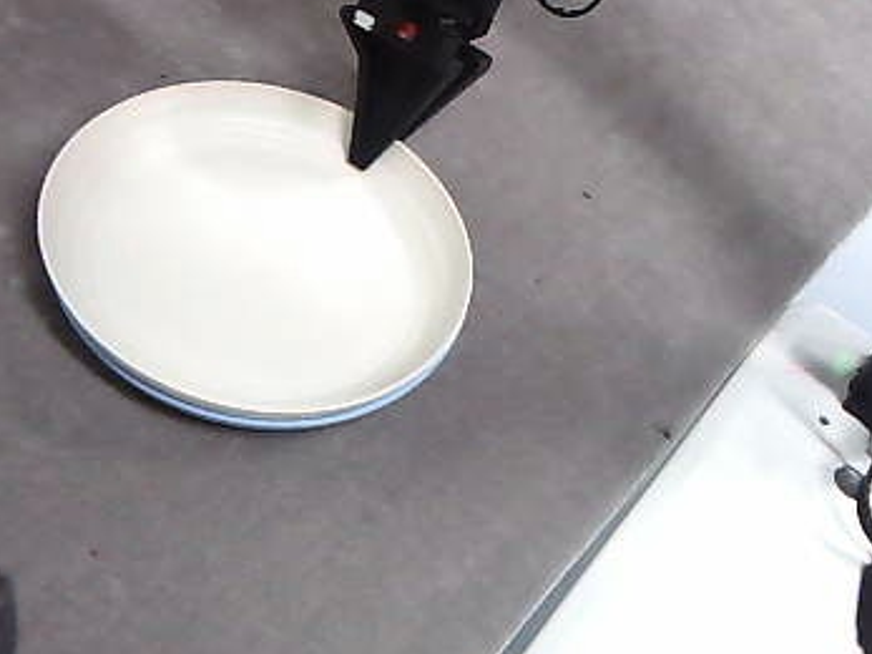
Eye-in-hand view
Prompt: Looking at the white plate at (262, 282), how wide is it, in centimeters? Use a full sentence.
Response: The estimated width of the white plate at (262, 282) is 20.1 cm.

